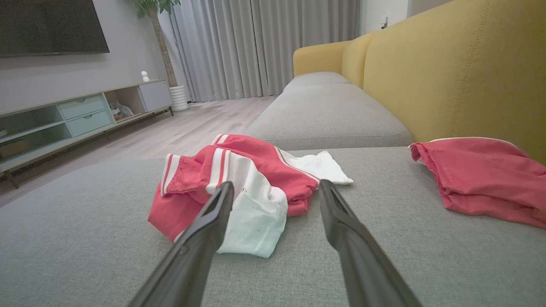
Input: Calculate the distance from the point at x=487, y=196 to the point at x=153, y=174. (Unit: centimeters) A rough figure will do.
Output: about 52 cm
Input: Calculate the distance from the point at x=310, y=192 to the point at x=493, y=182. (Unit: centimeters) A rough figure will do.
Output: about 21 cm
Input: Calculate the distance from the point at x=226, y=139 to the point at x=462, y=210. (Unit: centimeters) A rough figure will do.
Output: about 31 cm
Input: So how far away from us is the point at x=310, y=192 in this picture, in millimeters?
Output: about 257 mm
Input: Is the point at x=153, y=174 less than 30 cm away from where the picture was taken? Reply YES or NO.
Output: NO
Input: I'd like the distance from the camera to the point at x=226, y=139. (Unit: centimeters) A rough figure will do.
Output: about 32 cm
